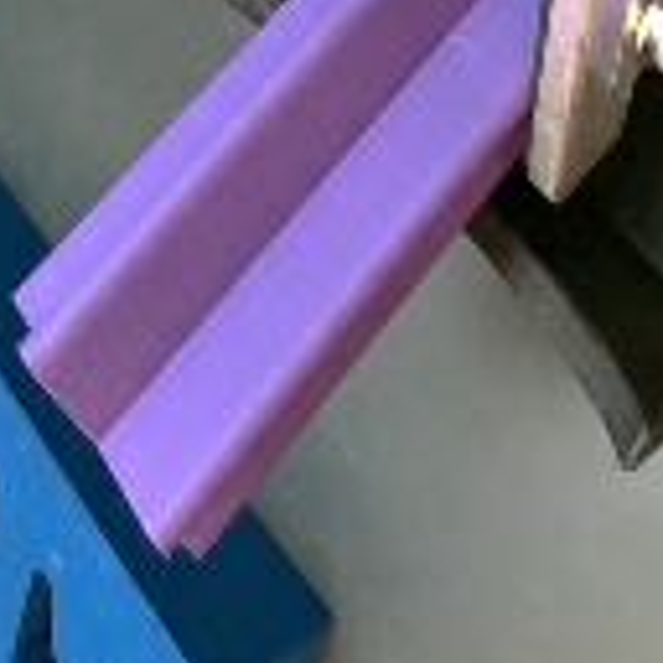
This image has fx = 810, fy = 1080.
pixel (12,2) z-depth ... 34.4 centimeters
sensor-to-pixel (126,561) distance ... 23.7 centimeters
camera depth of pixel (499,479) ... 21.5 centimeters
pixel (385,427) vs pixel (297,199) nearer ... pixel (297,199)
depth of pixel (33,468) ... 26.0 centimeters
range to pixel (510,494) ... 21.3 centimeters
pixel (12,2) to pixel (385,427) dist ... 22.1 centimeters
